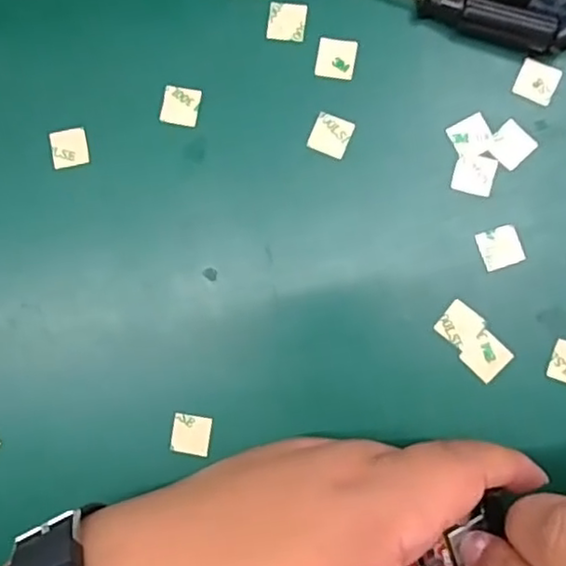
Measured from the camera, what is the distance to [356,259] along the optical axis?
268 mm

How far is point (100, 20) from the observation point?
0.898 feet

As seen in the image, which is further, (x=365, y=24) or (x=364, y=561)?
(x=365, y=24)

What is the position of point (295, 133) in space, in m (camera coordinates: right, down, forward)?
(0.005, -0.062, 0.271)

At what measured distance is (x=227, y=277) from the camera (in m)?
0.269

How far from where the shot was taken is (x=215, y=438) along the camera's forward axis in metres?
0.265

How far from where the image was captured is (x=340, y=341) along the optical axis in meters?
0.267

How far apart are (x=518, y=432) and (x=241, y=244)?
0.432 ft

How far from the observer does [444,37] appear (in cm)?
27.0

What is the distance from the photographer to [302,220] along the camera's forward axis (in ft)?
0.886

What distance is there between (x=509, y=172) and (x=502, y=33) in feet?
0.177

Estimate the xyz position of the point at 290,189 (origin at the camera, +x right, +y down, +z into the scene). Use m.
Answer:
(0.003, -0.039, 0.270)

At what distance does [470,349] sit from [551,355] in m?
0.031

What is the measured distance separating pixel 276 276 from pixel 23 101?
13.2 cm

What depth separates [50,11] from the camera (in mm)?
276

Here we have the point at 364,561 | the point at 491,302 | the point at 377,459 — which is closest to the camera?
the point at 364,561

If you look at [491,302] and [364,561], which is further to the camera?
[491,302]

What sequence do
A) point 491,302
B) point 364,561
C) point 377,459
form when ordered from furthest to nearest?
1. point 491,302
2. point 377,459
3. point 364,561

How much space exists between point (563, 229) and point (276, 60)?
0.134 meters

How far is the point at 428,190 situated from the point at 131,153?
0.123 m

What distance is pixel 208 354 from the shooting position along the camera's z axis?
26.8cm

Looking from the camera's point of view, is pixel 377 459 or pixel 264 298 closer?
pixel 377 459

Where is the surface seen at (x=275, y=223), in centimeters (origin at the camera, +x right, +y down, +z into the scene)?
(-0.3, -2.4, 27.0)
